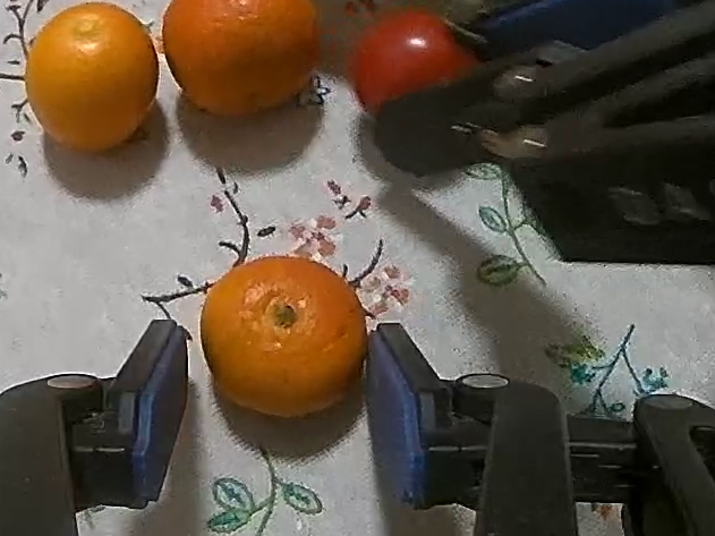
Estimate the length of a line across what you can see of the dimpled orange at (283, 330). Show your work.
True size ≈ 3.1 cm
Opposite edges: (283, 255), (283, 418)
Size in the image = 418 - 255 = 163 px
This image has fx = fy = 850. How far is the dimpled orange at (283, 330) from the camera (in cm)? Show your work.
Depth = focal length · true size / size in the image = 850 · 3.1 / 163 = 16.2 cm
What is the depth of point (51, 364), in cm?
17.5
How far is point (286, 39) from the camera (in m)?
0.19
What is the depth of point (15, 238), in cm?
19.1
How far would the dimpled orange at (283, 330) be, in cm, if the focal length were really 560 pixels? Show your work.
Depth = focal length · true size / size in the image = 560 · 3.1 / 163 = 10.7 cm
